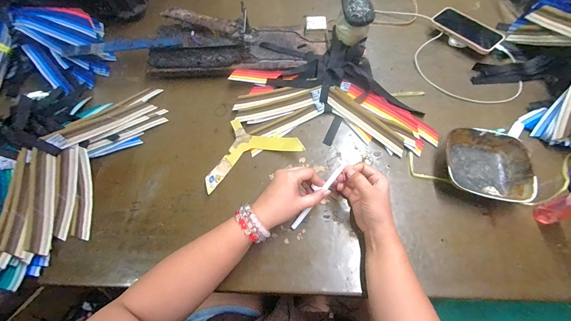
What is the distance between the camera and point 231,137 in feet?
1.631

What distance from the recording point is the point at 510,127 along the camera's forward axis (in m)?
0.465

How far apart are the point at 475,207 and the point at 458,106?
0.218 meters

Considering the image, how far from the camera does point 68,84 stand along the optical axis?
1.982 ft

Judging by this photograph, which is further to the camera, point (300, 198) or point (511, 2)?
point (511, 2)

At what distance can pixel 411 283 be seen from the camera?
0.308 meters

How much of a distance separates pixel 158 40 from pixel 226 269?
1.777ft

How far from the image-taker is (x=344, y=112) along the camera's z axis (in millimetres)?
503

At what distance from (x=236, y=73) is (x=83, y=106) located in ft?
1.220

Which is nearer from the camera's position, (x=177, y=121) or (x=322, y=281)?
(x=322, y=281)

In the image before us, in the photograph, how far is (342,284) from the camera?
1.190 feet

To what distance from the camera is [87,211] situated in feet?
1.466

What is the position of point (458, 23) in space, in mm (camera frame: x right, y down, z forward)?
(415, -328, 578)

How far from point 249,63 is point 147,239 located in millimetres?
420

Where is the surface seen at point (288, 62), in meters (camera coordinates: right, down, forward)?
(0.006, -0.225, 0.554)

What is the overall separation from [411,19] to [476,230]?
55.3cm

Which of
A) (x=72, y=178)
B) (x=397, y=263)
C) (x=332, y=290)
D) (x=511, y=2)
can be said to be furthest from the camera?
(x=511, y=2)

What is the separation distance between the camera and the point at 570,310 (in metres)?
0.546

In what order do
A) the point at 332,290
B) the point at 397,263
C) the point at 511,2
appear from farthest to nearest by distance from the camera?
the point at 511,2 → the point at 332,290 → the point at 397,263

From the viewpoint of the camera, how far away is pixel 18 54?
634 millimetres

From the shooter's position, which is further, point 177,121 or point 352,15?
point 177,121

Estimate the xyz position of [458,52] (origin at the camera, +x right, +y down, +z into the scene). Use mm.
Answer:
(415, -258, 577)

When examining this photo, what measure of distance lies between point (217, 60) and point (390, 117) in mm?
405
